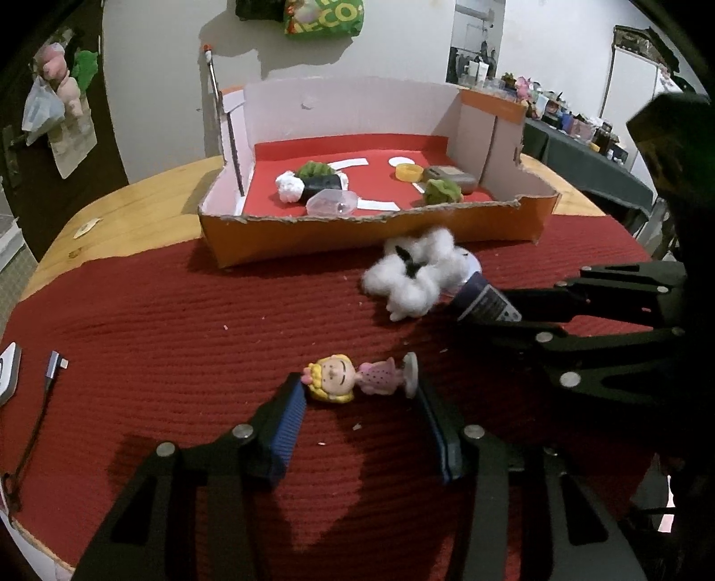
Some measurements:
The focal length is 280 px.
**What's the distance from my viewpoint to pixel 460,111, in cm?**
28.0 centimeters.

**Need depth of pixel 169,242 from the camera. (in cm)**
20.4 centimeters.

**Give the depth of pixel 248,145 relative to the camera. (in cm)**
26.8 centimeters.

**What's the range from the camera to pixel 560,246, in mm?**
217 millimeters.

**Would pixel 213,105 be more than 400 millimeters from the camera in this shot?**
Yes.

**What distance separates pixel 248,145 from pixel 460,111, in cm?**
28.0 centimeters.

